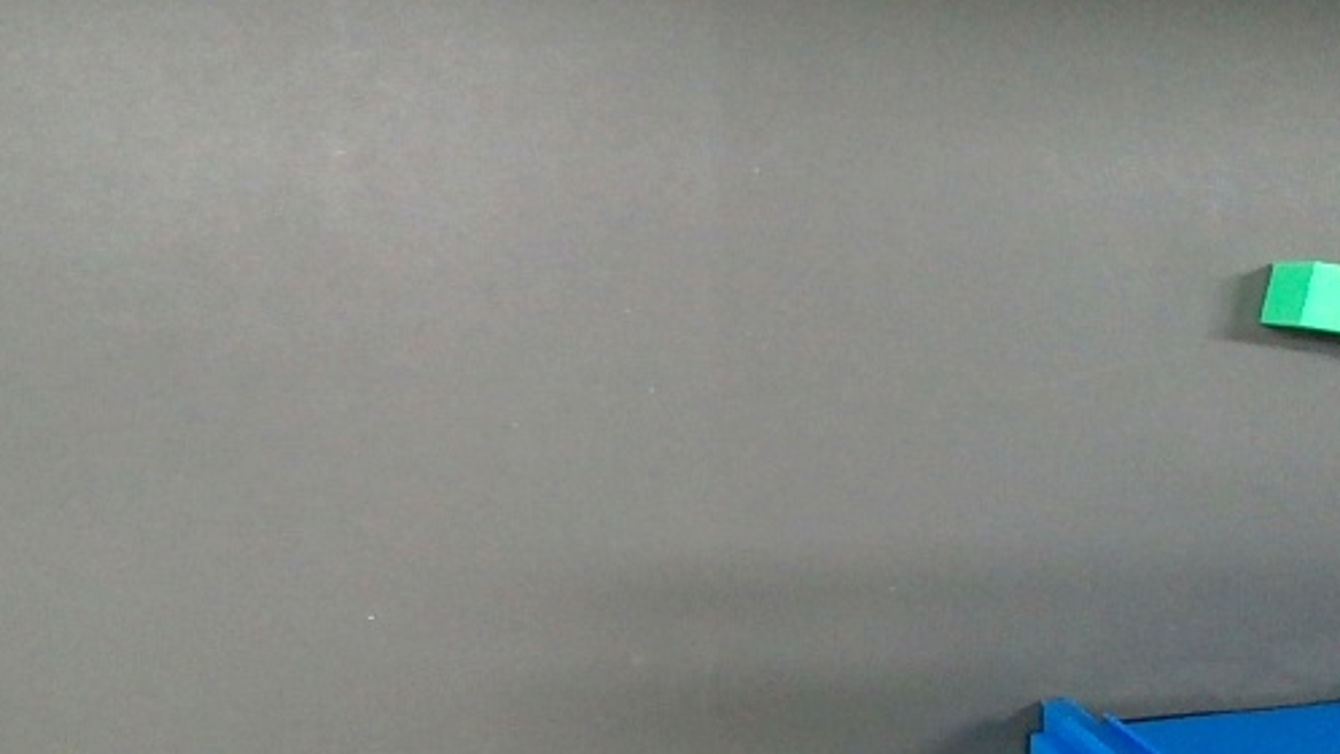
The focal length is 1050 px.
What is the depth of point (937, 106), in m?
0.576
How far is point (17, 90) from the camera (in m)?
0.569
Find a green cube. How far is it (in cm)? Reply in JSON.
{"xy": [1311, 294], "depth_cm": 56.5}
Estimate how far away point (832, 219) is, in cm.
58.4
